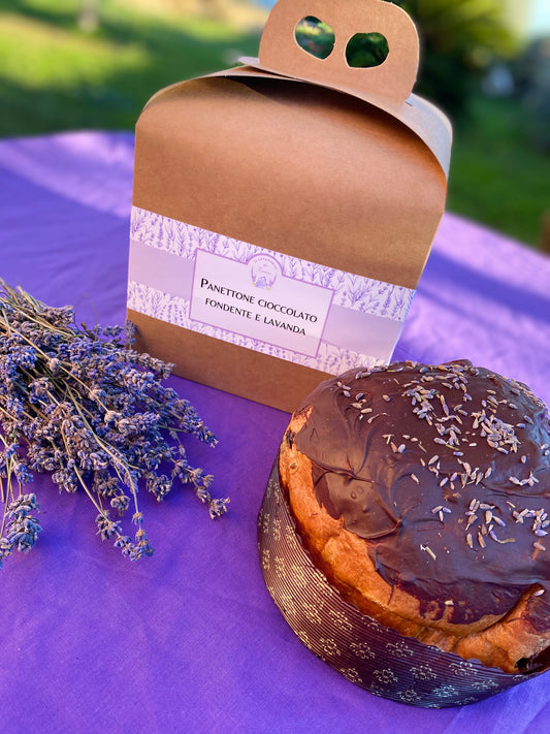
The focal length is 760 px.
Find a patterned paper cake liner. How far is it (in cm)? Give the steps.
Pixel: (359, 631)
Edges: (258, 546), (460, 705)
Span in the image = sqrt((460 - 258)**2 + (705 - 546)**2) = 257 px
Actual span ~ 15.7 cm
Distance from the camera = focal length * actual span / span in the image = 760 * 15.7 / 257 = 46.4 cm
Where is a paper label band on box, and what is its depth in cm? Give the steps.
Pixel: (260, 297)
Edges: (130, 258), (396, 337)
Span in the image = sqrt((396 - 130)**2 + (337 - 258)**2) = 277 px
Actual span ~ 21.6 cm
Distance from the camera = focal length * actual span / span in the image = 760 * 21.6 / 277 = 59.3 cm
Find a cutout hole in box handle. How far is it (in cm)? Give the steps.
Pixel: (315, 36)
Edges: (299, 21), (329, 55)
Span in the image = sqrt((329 - 299)**2 + (55 - 21)**2) = 45 px
Actual span ~ 3.4 cm
Distance from the camera = focal length * actual span / span in the image = 760 * 3.4 / 45 = 57.4 cm
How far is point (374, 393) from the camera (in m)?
0.493
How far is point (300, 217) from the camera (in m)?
0.548
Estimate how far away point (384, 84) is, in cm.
54.9
